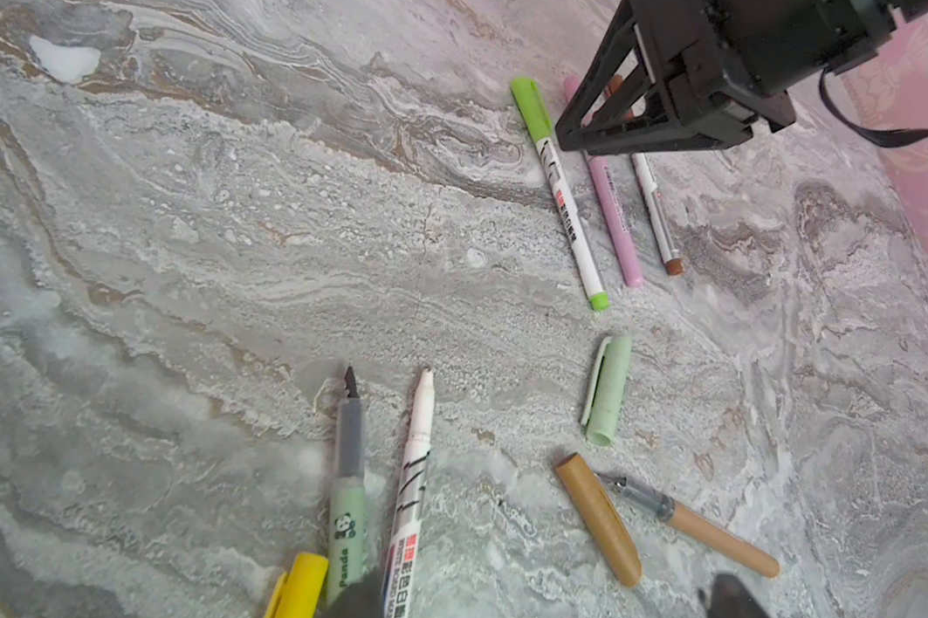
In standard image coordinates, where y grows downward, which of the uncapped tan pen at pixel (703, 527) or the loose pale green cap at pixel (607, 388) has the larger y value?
the uncapped tan pen
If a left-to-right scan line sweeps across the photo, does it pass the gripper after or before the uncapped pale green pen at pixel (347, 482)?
after
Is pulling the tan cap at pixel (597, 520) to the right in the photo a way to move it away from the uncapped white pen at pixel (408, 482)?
yes
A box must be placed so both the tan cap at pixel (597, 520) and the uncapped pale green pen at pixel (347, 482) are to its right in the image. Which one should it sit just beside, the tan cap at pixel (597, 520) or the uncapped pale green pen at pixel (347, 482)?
the uncapped pale green pen
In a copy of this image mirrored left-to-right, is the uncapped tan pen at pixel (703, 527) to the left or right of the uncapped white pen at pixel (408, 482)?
left
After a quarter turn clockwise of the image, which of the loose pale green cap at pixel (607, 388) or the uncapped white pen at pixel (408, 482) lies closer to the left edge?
the uncapped white pen
